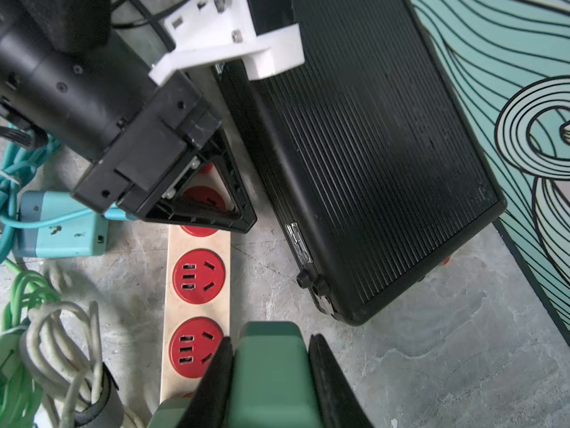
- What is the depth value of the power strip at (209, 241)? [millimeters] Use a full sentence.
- The power strip at (209, 241) is at a depth of 188 mm.
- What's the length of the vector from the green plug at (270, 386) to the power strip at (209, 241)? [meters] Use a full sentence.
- The green plug at (270, 386) and the power strip at (209, 241) are 0.126 m apart.
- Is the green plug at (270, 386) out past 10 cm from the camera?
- no
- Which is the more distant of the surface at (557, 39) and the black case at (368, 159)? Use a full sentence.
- Comparing the surface at (557, 39) with the black case at (368, 159), the object at greater depth is the surface at (557, 39).
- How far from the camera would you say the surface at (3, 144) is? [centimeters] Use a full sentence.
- From the lens, the surface at (3, 144) is about 17.0 cm away.
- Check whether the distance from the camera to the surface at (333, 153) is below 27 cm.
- yes
